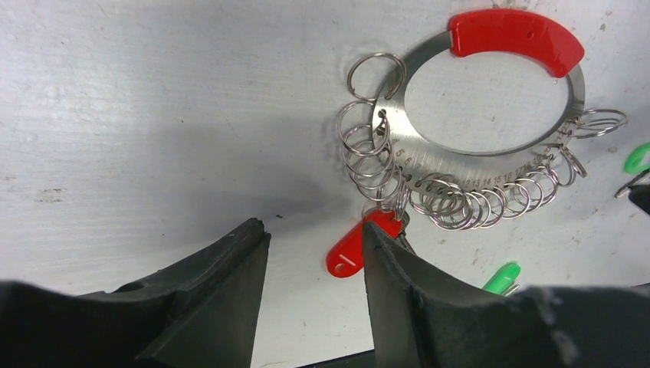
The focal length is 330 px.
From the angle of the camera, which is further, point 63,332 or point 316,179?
point 316,179

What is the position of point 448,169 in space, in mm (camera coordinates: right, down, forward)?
(67, -10, 176)

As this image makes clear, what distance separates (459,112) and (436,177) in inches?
1.40

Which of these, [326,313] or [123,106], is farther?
[326,313]

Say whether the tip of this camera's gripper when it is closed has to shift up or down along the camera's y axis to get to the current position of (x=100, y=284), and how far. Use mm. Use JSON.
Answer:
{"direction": "down", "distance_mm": 25}

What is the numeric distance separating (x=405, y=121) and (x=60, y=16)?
0.424ft

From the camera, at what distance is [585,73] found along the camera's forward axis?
17.6 centimetres

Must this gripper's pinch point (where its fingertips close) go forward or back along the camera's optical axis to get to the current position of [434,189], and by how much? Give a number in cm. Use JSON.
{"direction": "forward", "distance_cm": 3.0}

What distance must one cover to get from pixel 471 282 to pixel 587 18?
0.17 meters

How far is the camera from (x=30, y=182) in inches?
4.49

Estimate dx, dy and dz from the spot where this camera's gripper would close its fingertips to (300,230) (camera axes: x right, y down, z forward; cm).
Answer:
(-0.6, 0.4, 1.4)

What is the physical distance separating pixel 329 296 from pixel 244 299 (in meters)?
0.09

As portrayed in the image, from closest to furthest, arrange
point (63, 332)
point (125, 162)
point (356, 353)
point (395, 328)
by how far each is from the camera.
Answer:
point (63, 332) → point (395, 328) → point (125, 162) → point (356, 353)

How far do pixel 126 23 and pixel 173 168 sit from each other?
0.167 feet

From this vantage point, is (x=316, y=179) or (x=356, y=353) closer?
(x=316, y=179)

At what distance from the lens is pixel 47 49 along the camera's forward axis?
0.323 ft

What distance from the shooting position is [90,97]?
0.11 meters

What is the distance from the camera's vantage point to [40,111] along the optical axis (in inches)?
4.14

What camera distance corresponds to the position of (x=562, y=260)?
26.9cm

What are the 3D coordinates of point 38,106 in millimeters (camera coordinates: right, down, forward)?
(-91, -26, 104)

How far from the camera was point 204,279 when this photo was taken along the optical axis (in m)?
0.08

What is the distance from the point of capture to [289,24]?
0.384 feet

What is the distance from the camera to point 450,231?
20.3 centimetres

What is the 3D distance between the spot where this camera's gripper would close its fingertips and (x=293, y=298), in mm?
59

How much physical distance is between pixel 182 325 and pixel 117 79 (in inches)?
3.38

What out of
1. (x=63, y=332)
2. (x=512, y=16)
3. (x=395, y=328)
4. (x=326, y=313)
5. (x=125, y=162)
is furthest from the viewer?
(x=326, y=313)

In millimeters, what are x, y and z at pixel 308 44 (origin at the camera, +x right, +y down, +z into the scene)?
(-5, -53, 122)
